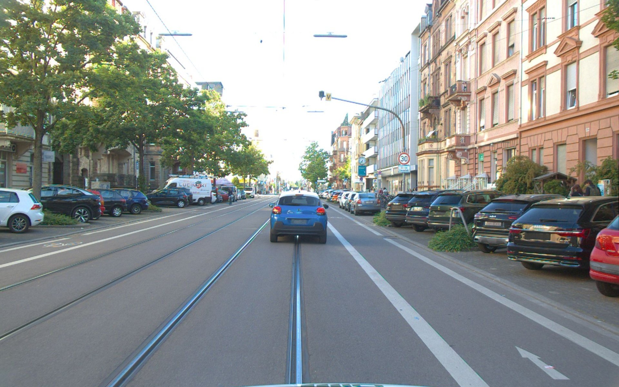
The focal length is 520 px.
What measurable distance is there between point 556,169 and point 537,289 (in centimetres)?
1926

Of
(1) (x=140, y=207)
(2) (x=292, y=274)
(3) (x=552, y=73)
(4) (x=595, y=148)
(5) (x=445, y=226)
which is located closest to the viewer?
(2) (x=292, y=274)

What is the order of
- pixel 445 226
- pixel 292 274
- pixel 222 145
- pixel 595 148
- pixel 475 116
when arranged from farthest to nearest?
pixel 222 145 > pixel 475 116 > pixel 595 148 > pixel 445 226 > pixel 292 274

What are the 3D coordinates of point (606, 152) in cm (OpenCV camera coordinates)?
(1208, -151, 2152)

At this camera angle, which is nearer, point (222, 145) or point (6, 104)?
point (6, 104)

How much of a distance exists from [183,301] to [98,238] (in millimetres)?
11215

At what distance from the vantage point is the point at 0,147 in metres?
28.9

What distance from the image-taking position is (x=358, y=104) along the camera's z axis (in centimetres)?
2513

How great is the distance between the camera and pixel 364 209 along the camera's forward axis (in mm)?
34236

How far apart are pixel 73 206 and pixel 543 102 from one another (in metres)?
23.8

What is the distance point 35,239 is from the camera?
55.8 ft

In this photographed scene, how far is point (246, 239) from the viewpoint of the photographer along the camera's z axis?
52.3 feet

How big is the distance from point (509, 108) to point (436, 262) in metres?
22.6

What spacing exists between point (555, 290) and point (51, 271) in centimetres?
895

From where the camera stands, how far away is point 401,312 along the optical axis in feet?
22.5

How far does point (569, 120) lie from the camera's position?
24.5 m

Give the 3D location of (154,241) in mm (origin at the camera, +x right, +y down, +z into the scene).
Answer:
(-4690, 1436, 15242)

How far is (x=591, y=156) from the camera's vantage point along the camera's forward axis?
23.6 m

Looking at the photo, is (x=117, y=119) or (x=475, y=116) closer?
(x=117, y=119)

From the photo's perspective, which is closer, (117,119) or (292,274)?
(292,274)

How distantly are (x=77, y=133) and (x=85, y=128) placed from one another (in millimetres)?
1256

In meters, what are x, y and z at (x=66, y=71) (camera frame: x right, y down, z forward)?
(-9.41, -4.29, 19.75)

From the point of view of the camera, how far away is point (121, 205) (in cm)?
2881
